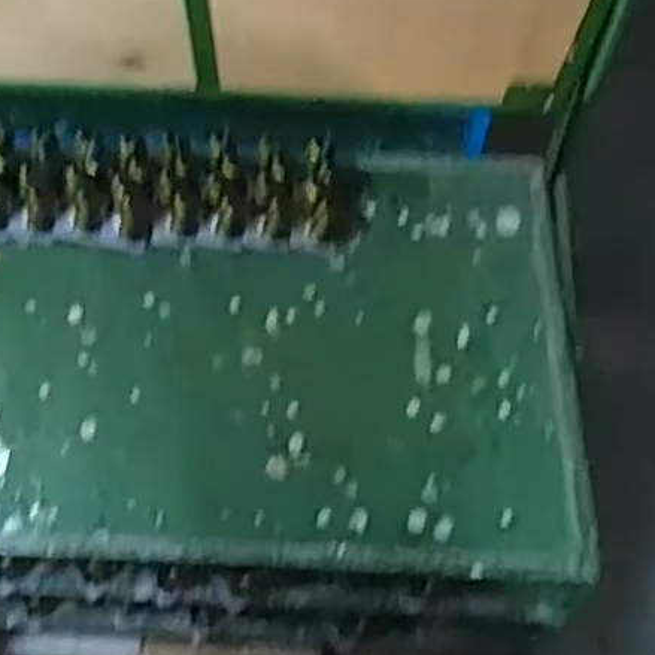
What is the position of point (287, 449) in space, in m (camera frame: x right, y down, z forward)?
(-0.043, 0.128, 1.026)

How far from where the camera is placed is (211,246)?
116.2 cm

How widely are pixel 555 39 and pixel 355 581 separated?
0.624 m

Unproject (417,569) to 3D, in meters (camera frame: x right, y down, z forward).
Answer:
(0.087, 0.237, 0.965)

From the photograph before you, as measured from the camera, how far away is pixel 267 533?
980 mm

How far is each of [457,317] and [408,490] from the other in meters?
0.237

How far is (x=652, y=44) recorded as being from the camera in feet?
6.691

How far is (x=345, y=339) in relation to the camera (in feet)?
3.636

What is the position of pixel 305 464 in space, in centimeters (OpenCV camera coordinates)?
(-2.3, 14.2, 101.4)

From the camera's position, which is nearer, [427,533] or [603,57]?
[427,533]

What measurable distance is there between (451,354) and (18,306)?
50.2 centimetres

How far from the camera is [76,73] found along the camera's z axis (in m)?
1.162

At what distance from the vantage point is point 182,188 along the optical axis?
1170 millimetres

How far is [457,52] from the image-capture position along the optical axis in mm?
1128

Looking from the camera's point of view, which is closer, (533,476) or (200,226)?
(533,476)

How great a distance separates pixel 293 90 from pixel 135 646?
0.719 m

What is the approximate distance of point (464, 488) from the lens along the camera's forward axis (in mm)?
1004

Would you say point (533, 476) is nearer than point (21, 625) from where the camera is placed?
Yes

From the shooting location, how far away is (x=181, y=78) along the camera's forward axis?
3.778 ft

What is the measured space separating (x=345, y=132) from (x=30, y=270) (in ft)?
1.647

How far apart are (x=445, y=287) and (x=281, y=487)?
1.061 feet
